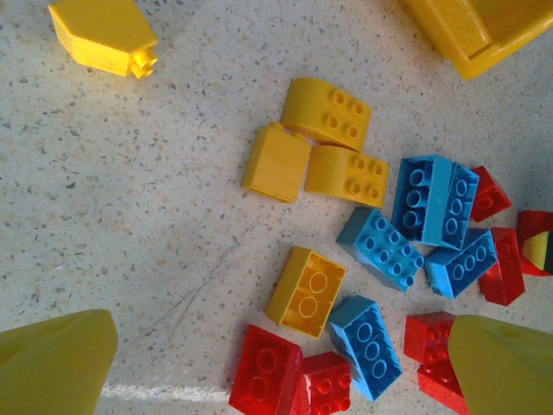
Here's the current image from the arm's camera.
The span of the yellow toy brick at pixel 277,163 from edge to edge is 0.034 m.
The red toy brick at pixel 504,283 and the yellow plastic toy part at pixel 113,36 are 0.343 m apart.
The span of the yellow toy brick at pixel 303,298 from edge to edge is 0.036 m.
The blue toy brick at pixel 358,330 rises 0.025 m from the floor.
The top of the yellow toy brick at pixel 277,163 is 0.016 m above the floor.
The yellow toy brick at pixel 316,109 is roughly 0.035 m across.
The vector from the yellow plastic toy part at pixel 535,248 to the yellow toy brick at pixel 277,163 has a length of 0.267 m.
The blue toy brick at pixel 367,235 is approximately 0.034 m in width.
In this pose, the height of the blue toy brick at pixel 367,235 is 0.024 m.
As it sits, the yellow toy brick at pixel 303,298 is 0.023 m tall.
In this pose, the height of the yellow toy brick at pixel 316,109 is 0.023 m.
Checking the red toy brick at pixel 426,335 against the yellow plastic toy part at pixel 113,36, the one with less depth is the yellow plastic toy part.
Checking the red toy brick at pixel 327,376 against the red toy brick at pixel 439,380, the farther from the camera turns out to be the red toy brick at pixel 439,380.
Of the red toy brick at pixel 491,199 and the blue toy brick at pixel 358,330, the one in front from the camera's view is the blue toy brick.
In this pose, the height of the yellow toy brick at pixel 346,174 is 0.022 m.
